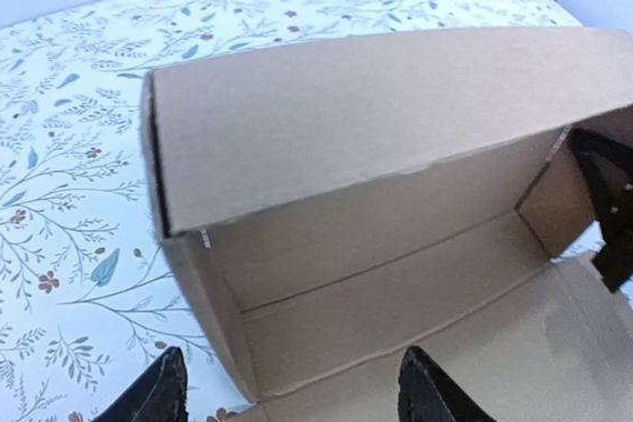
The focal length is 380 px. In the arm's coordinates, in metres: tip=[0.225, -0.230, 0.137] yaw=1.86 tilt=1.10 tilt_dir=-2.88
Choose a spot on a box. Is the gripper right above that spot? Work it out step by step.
Box: at (443, 134)
Going straight down, the gripper lands at: (281, 400)
Offset right in the image ≈ 0.041 m
Offset up in the image ≈ 0.058 m
Image right, in the arm's axes = (cos(yaw), sin(yaw)) = (cos(1.86), sin(1.86)) = (-0.285, 0.958)
Image up, in the arm's axes = (-sin(yaw), cos(yaw)) = (-0.958, -0.285)
Move = offset right · image right + offset up · image up = 0.041 · (-0.285, 0.958) + 0.058 · (-0.958, -0.285) = (-0.067, 0.023) m
Goal = tip + move = (0.225, -0.230) + (-0.067, 0.023) = (0.158, -0.207) m
Length of the move = √((-0.067)² + 0.023²) = 0.071 m
Lined up (within 0.02 m)? 0.071 ≥ 0.02, so no
